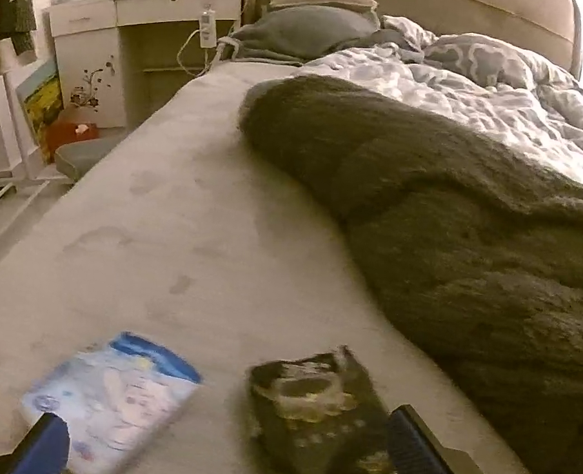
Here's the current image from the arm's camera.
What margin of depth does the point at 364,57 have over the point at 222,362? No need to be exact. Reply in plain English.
The depth of the point at 364,57 exceeds that of the point at 222,362 by 66 cm.
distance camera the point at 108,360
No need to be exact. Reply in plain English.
The point at 108,360 appears at a camera distance of 16 cm.
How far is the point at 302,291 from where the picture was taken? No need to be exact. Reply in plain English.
From the viewpoint of this photo, the point at 302,291 is 24 cm away.
